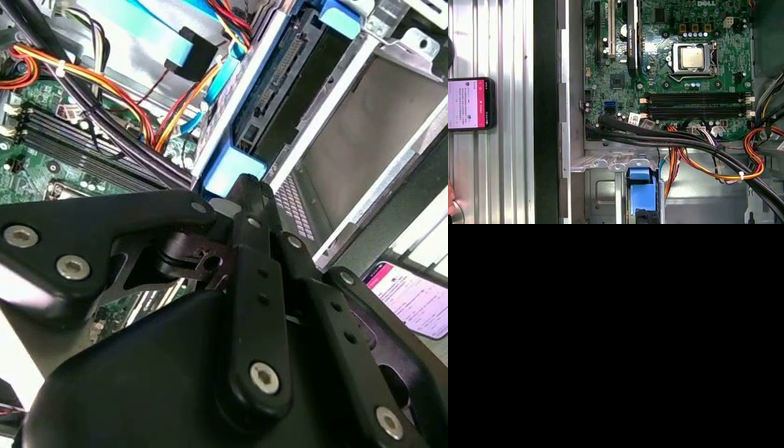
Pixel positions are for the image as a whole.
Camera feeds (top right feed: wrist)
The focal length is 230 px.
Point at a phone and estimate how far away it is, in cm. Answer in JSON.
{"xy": [468, 103], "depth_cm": 34.4}
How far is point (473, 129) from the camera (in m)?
0.344
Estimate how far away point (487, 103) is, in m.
0.343
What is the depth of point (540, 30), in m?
0.180
